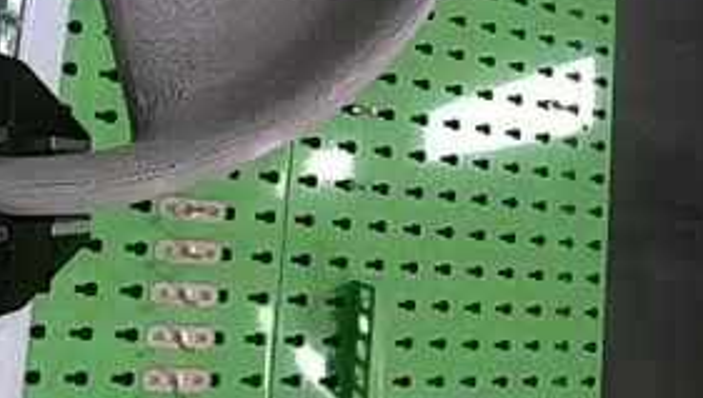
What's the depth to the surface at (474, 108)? The distance from the camera to the surface at (474, 108) is 770 millimeters.
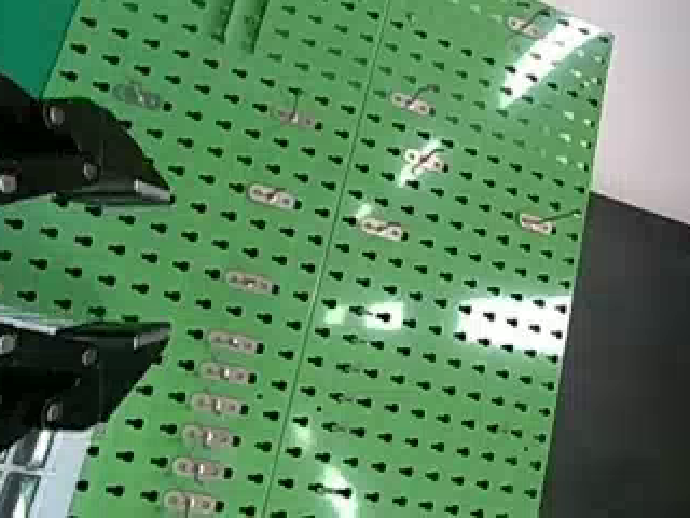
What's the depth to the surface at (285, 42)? The distance from the camera to the surface at (285, 42) is 834 millimeters.
